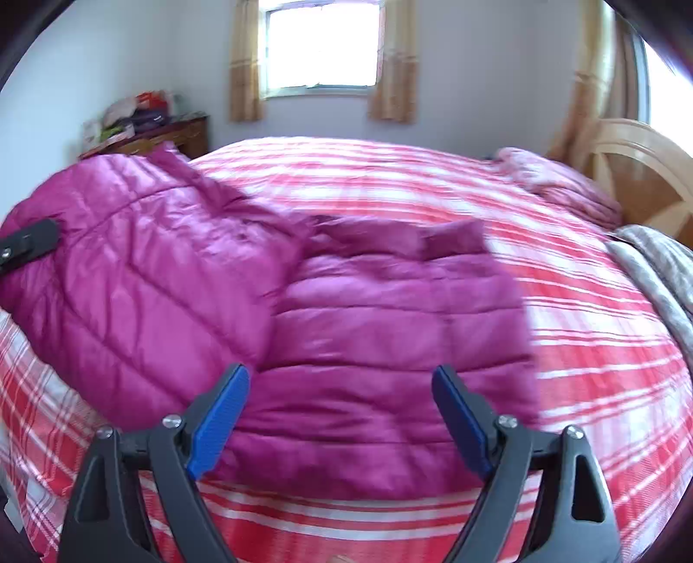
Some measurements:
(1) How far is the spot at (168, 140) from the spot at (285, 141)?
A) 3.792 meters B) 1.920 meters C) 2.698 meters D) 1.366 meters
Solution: D
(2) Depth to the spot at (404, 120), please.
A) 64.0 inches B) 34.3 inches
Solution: A
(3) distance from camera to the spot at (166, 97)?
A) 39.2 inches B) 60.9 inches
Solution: B
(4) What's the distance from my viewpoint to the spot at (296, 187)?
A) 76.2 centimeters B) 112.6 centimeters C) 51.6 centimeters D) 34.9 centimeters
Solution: C
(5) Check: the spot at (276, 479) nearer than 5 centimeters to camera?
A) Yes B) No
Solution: B
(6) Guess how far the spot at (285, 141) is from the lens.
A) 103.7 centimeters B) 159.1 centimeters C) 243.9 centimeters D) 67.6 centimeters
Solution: A
